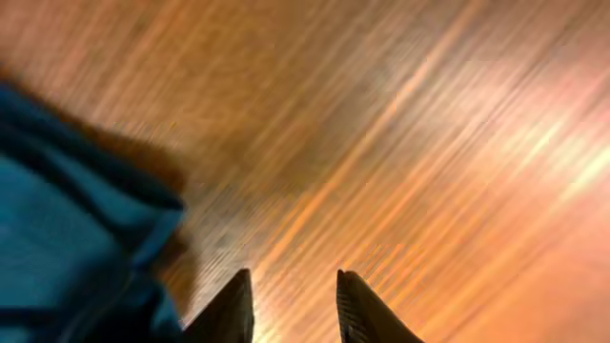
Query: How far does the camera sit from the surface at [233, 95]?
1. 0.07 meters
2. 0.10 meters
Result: 2
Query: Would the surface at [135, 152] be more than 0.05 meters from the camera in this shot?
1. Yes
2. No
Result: 1
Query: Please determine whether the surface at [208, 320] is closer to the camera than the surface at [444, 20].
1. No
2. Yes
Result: 2
